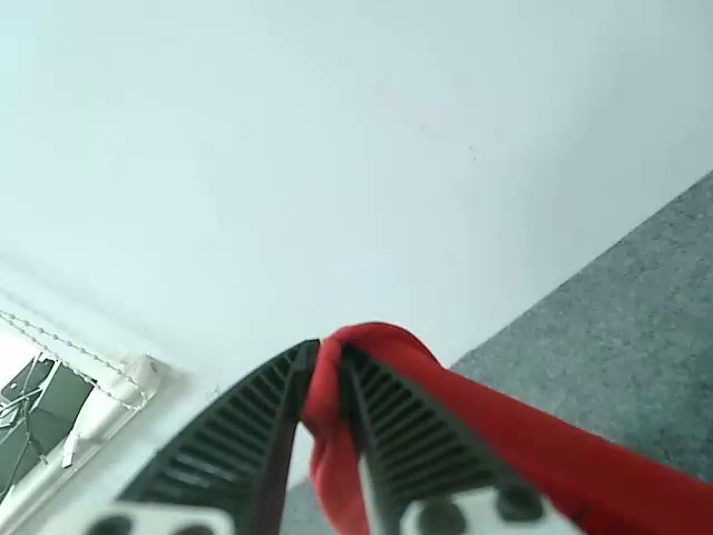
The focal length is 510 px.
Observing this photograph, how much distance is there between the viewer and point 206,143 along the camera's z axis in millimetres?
380

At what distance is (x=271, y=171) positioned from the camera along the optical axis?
398mm

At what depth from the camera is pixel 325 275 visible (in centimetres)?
46.8

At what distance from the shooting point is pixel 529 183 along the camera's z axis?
1.536ft

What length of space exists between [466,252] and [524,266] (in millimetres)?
64

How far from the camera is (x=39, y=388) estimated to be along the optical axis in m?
0.539

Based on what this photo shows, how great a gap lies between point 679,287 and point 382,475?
0.416m

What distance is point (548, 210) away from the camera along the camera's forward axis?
0.487 meters

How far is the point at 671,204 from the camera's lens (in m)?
0.456

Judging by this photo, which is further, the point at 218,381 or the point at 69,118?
the point at 218,381

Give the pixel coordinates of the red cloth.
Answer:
(502,435)

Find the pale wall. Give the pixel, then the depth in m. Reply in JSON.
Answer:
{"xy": [333, 145], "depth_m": 0.393}

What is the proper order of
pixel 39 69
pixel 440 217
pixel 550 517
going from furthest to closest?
pixel 440 217 > pixel 39 69 > pixel 550 517

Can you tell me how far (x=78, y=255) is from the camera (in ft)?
1.376

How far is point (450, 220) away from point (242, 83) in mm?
219

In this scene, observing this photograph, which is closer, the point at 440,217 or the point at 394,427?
the point at 394,427

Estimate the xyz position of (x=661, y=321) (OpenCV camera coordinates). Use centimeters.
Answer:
(24.8, 4.6, 40.3)

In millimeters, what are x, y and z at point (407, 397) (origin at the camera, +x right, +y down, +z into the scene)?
(13, 28, 108)

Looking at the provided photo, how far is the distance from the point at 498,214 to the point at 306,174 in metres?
0.192
